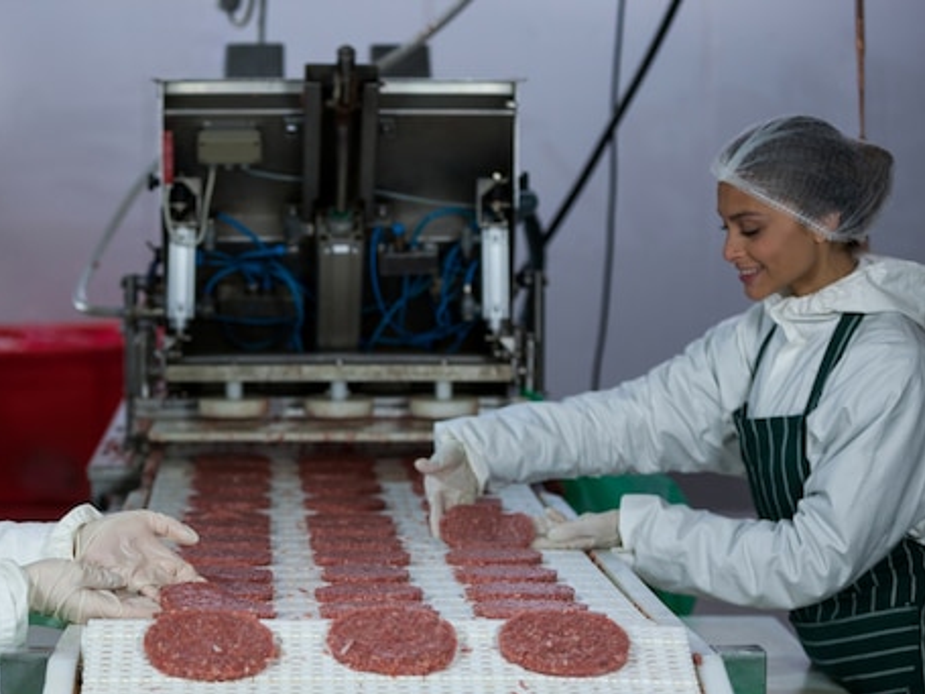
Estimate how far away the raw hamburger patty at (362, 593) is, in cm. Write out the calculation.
Edges: (314, 594), (422, 593)
Physical size ≈ 18.8 cm
Apparent size = sqrt((422 - 314)^2 + (594 - 593)^2) = 108 px
Focal length ≈ 1550 px
Distance = focal length * physical size / apparent size = 1550 * 18.8 / 108 = 269.8 cm
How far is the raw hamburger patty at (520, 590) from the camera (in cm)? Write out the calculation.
Edges: (465, 590), (574, 591)
Physical size ≈ 19.1 cm
Apparent size = sqrt((574 - 465)^2 + (591 - 590)^2) = 109 px
Distance = focal length * physical size / apparent size = 1550 * 19.1 / 109 = 271.6 cm
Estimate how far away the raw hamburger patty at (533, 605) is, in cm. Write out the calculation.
Edges: (472, 608), (586, 608)
Physical size ≈ 19.0 cm
Apparent size = 586 - 472 = 114 px
Distance = focal length * physical size / apparent size = 1550 * 19.0 / 114 = 258.3 cm
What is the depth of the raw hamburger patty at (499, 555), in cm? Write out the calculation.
Edges: (445, 556), (542, 556)
Physical size ≈ 18.9 cm
Apparent size = 542 - 445 = 97 px
Distance = focal length * physical size / apparent size = 1550 * 18.9 / 97 = 302.0 cm
